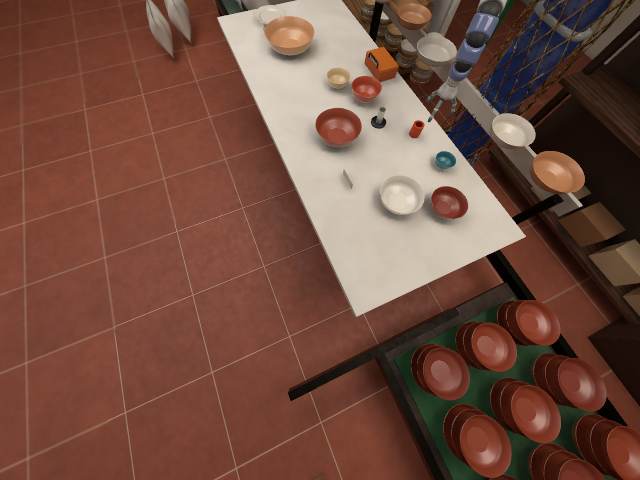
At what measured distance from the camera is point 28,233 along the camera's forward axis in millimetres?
2029

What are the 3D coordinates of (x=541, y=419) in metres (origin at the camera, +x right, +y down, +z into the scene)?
(1.201, 0.973, 1.273)

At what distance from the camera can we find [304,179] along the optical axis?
138.0 cm

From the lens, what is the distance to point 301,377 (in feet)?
5.609

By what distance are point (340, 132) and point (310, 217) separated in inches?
24.69

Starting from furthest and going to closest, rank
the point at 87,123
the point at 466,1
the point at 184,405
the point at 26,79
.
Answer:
the point at 466,1 > the point at 26,79 > the point at 87,123 > the point at 184,405

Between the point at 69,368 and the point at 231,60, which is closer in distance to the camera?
the point at 69,368

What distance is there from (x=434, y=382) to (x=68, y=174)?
3487 mm

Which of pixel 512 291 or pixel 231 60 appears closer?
pixel 512 291

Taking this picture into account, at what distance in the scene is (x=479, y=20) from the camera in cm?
92.0

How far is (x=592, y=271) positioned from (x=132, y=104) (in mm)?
4600

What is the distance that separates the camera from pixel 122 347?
1744 mm

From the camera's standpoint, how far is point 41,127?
95.55 inches

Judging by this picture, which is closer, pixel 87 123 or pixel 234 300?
pixel 234 300

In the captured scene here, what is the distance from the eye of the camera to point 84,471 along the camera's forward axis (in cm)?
149.4

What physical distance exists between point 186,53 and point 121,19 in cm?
114.6

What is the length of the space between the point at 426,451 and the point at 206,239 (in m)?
2.121

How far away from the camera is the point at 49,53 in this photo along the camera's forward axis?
2.811 meters

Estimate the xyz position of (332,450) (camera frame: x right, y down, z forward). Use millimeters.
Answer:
(83, 1404, 1567)

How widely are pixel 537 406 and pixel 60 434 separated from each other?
9.694ft

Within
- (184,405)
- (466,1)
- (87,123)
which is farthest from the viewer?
(466,1)

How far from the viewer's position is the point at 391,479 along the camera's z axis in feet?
4.998

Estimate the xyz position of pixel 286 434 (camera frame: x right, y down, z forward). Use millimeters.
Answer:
(-227, 1317, 1590)
